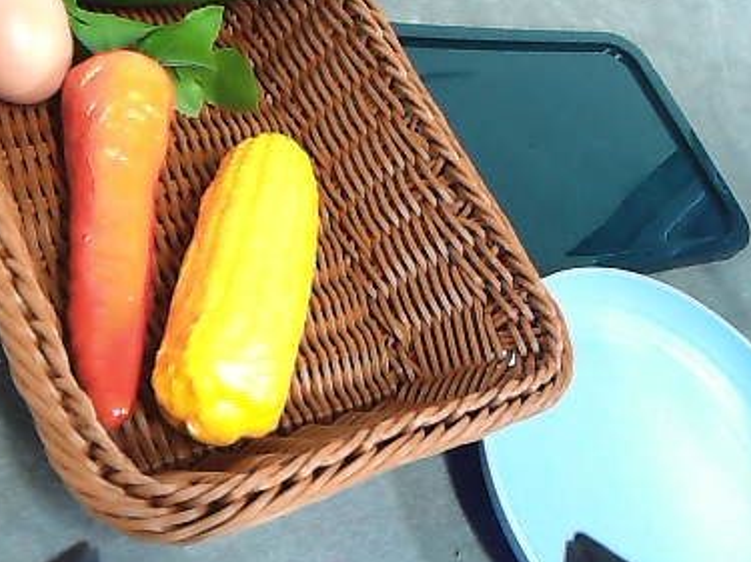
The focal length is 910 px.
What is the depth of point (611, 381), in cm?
43.4
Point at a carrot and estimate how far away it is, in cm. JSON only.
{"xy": [113, 215], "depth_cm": 30.7}
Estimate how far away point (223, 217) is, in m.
0.317
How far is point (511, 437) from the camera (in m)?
0.389
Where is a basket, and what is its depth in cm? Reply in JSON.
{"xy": [449, 297], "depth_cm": 36.2}
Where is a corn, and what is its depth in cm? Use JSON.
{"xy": [241, 289], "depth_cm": 29.5}
